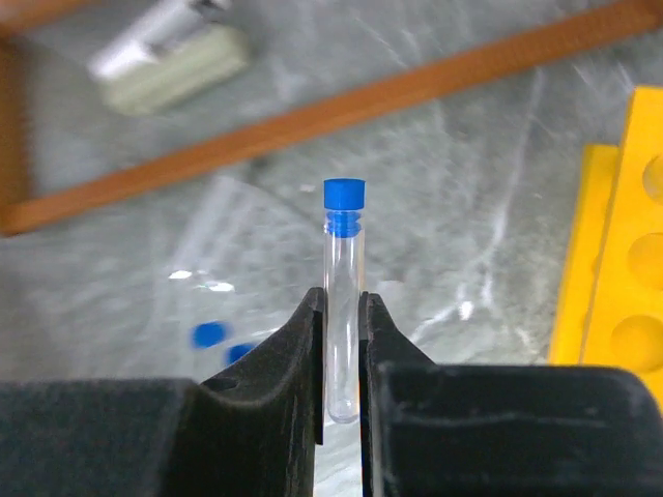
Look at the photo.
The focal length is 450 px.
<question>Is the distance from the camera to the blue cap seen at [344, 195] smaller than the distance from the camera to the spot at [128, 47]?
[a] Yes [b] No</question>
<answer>a</answer>
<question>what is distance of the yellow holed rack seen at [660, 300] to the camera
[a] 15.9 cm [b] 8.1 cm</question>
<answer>a</answer>
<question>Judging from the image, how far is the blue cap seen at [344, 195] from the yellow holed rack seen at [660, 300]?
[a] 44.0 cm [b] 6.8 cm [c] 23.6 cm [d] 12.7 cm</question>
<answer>d</answer>
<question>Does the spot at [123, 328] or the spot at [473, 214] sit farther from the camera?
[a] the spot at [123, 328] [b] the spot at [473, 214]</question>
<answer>a</answer>
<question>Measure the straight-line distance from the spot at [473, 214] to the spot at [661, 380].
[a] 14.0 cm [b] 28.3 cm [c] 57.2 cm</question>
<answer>a</answer>
